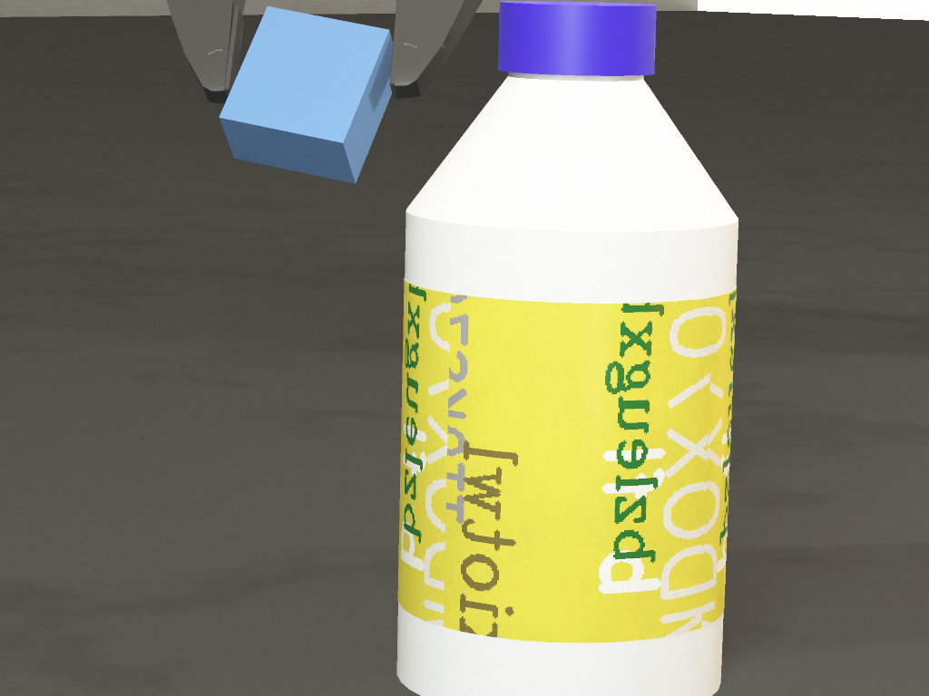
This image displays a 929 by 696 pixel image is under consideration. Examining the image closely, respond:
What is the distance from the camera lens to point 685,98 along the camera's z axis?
2.568 m

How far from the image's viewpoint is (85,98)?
235.3 cm

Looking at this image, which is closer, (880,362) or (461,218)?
(461,218)

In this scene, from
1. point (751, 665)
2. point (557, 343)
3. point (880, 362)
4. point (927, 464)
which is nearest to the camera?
point (557, 343)

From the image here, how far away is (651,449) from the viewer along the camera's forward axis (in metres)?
0.501

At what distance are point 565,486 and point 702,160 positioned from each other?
1345 mm

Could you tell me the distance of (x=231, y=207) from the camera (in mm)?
1439

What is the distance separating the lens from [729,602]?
59.9 cm

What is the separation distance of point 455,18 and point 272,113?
49 mm

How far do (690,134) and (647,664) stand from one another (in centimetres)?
159.2

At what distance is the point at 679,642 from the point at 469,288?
0.079 m

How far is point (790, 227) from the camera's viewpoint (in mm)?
1408

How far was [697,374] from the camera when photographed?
1.658 ft

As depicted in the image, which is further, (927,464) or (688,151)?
(927,464)

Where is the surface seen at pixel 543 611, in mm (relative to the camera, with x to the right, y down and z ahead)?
(15, 49, 502)

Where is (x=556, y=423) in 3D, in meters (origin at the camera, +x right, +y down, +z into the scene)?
(0.017, 0.014, 0.497)

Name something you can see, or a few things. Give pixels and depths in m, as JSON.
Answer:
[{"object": "bottle", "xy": [567, 381], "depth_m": 0.495}]

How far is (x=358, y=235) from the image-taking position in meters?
1.321
